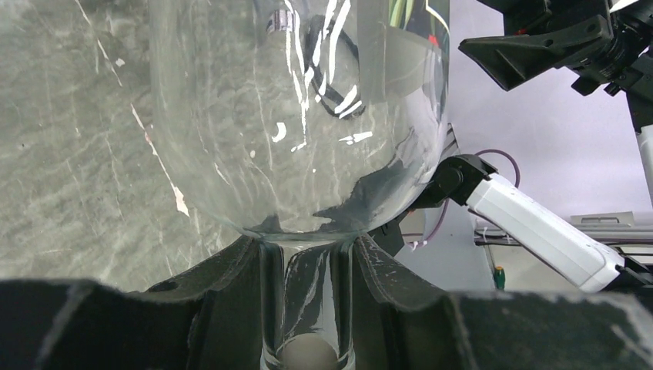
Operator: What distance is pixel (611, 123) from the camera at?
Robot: Somewhere near 616 mm.
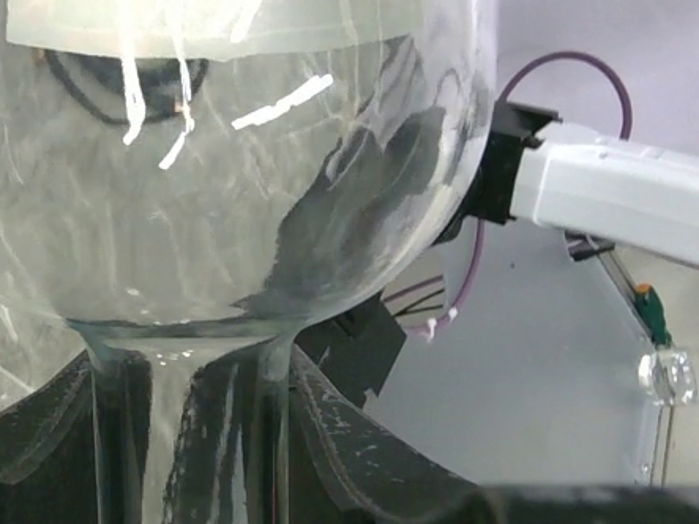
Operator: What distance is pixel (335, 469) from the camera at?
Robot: Somewhere near 80 mm.
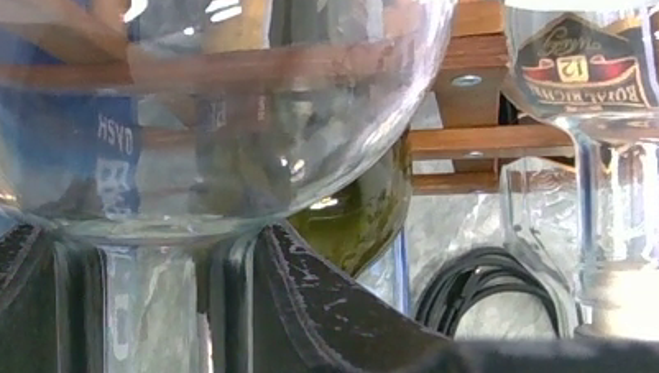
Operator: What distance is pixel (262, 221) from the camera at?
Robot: Somewhere near 107 mm.
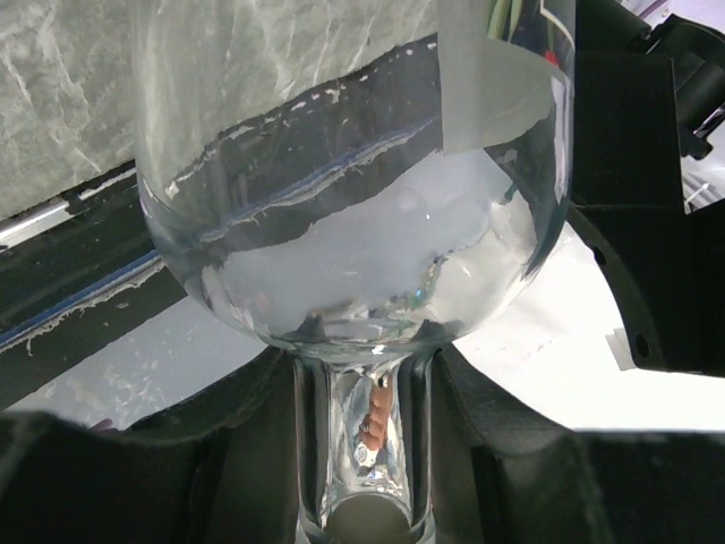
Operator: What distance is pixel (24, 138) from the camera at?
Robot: Somewhere near 181 mm.
